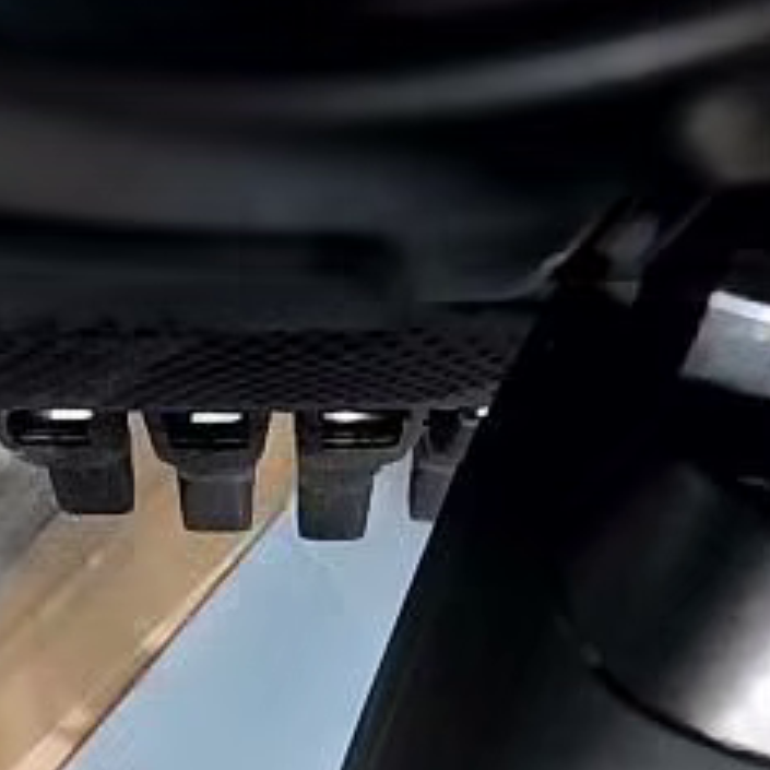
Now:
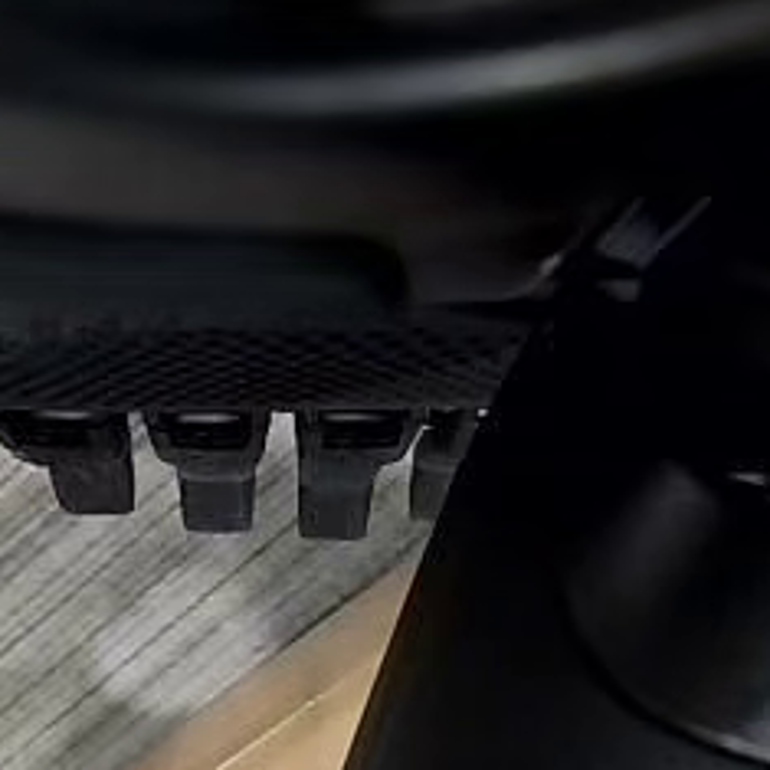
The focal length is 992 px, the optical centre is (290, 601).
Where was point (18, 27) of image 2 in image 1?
on the gripper
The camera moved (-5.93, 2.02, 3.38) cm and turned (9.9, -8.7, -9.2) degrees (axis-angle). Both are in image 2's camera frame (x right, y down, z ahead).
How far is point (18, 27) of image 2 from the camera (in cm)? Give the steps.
Match in image 1: it moves with the camera, so can't triangulate
Depth ≈ 4.7 cm
